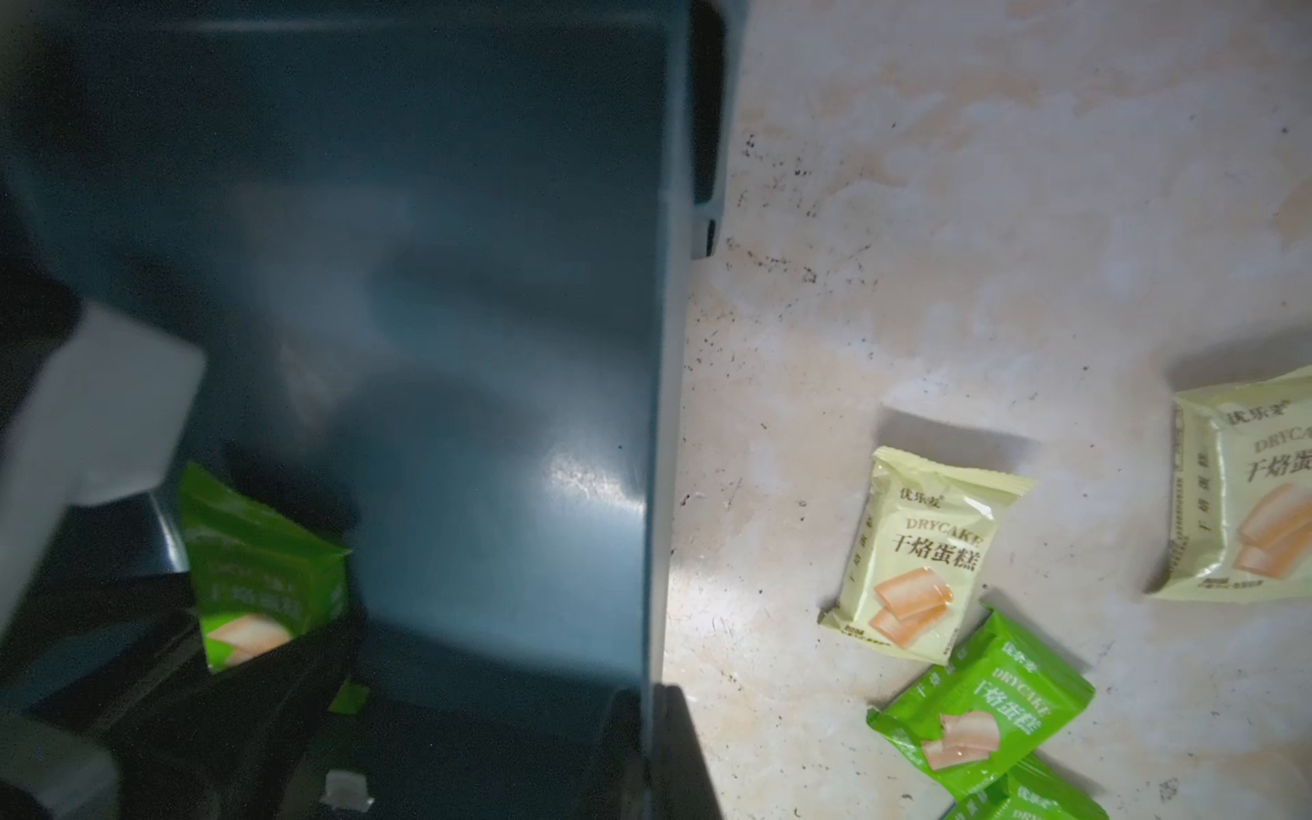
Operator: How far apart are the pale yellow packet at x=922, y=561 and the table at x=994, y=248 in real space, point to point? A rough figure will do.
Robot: It comes to 4 in.
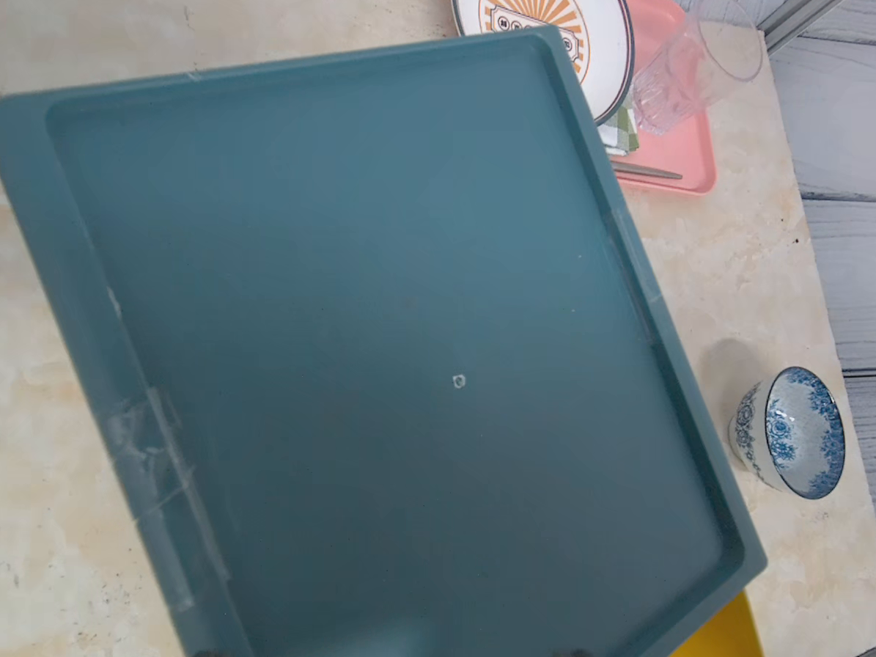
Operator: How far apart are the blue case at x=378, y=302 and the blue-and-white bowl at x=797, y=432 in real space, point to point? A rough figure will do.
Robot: It comes to 22 in.
